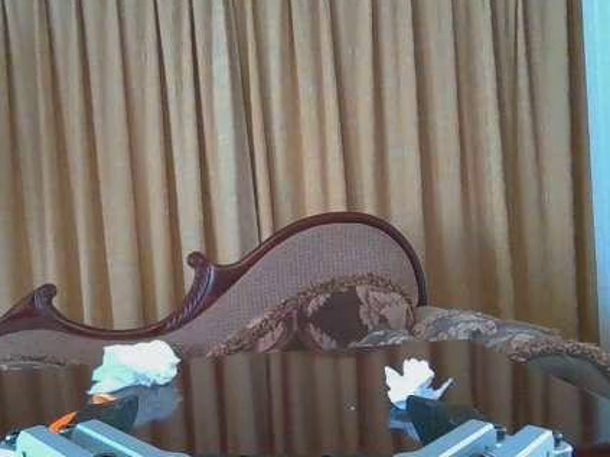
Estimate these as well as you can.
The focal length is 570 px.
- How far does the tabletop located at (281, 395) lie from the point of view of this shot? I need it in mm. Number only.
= 606
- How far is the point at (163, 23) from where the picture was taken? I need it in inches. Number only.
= 100.2
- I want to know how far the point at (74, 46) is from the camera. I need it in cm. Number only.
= 250.6
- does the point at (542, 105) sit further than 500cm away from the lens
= No.
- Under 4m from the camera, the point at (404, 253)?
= Yes.
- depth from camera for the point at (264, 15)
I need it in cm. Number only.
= 261.8
